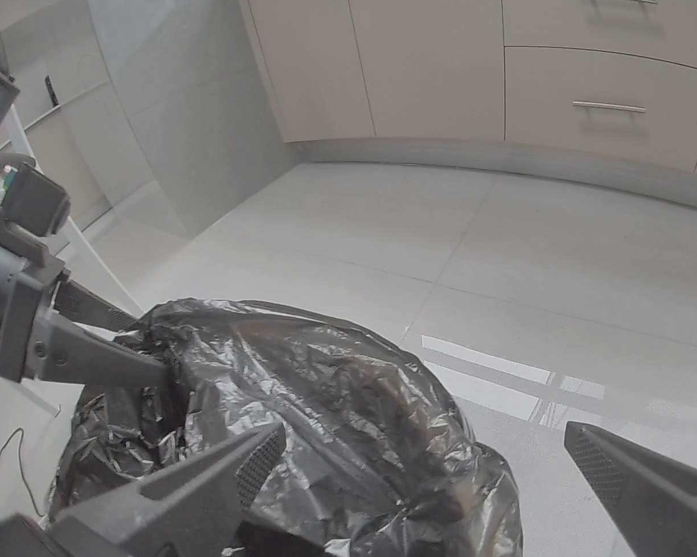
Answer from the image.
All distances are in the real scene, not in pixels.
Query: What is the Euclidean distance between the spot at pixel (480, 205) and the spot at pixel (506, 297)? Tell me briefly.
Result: Approximately 290 mm.
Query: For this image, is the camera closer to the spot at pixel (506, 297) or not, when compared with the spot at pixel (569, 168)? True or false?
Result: true
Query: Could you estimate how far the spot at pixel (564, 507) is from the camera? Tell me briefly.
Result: Roughly 200 mm from the viewpoint.
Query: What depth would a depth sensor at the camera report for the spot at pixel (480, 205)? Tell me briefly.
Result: Looks like 620 mm.
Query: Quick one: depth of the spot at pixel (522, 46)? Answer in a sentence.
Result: It's about 441 mm away.
